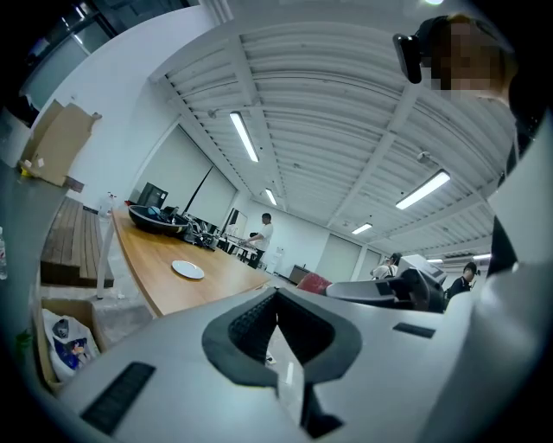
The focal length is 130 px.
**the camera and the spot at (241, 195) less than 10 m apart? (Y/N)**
Y.

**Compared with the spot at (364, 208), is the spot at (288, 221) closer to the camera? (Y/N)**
N.

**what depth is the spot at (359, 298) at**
0.11 m.

